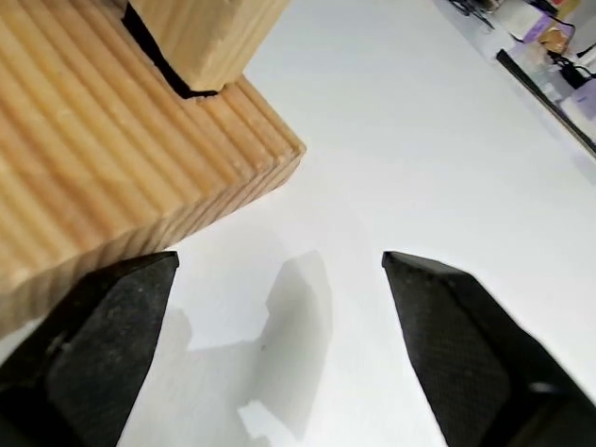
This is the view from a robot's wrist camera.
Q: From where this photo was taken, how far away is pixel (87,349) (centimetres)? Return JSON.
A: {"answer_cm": 5.4}
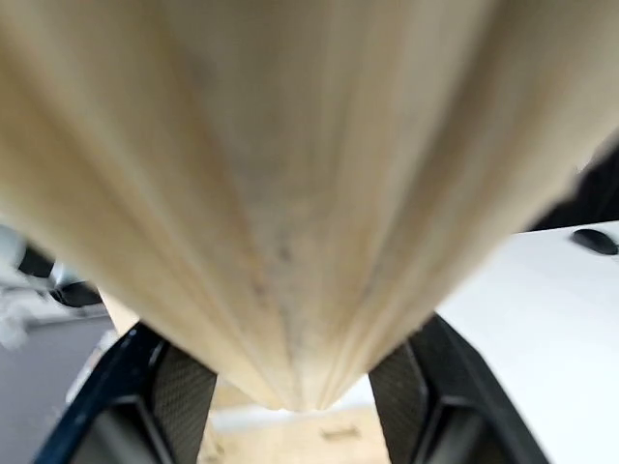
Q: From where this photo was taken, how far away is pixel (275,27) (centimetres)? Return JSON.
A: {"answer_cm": 5.1}
